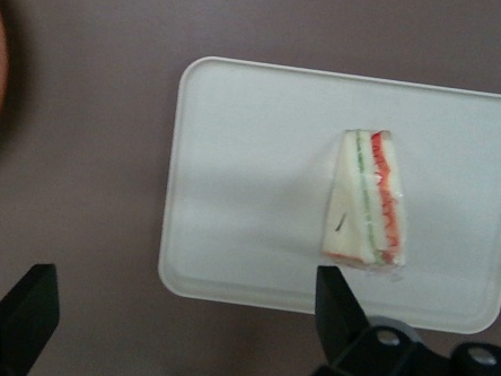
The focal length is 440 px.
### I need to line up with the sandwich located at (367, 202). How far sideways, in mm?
right: 155

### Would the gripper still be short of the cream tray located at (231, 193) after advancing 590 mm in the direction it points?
Nope

